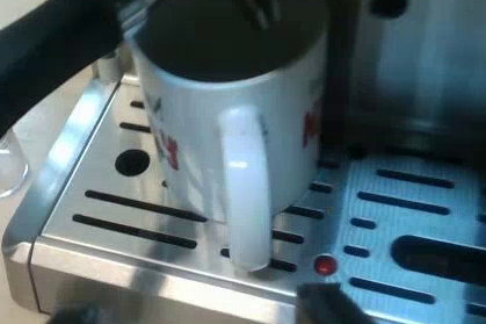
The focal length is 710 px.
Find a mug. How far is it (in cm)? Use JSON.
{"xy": [231, 93], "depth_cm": 26.9}
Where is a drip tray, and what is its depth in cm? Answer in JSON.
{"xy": [435, 242], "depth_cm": 32.5}
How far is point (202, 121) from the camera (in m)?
0.283
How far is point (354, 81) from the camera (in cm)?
35.3
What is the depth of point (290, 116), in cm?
29.1
